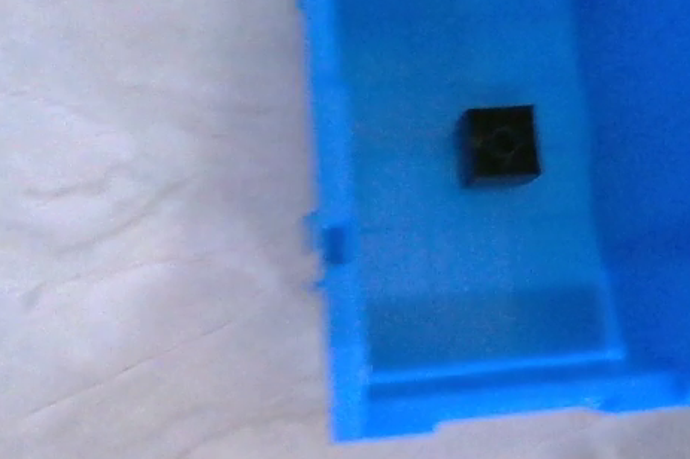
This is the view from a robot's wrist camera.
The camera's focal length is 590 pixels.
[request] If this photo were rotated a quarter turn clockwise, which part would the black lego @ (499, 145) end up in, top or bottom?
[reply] bottom
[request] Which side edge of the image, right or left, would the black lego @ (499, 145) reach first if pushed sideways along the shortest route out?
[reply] right
